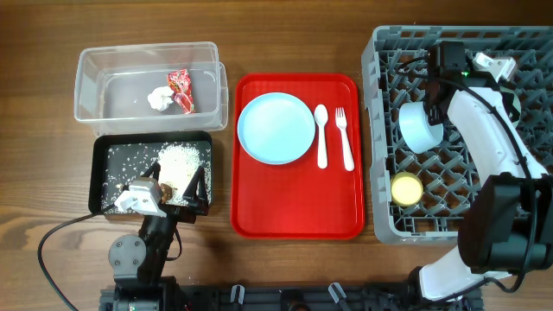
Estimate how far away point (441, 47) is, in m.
0.681
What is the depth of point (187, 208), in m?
0.718
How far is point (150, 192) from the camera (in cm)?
75.8
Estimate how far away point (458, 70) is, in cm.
66.2
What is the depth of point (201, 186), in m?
0.725
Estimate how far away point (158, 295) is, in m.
0.632
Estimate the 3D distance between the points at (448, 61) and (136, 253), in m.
0.588
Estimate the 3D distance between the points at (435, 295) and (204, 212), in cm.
41.4
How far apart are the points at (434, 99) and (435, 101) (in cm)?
0.5
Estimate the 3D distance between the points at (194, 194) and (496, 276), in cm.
46.6
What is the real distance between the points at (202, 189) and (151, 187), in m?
0.110
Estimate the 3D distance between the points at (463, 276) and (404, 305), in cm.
22.5
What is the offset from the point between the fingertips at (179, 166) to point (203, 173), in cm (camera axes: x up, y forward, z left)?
-1.2, -1.5, -4.8
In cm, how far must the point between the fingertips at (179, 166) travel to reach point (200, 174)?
5.6
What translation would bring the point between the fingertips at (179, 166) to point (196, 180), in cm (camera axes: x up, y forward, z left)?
-2.3, -4.5, -4.2
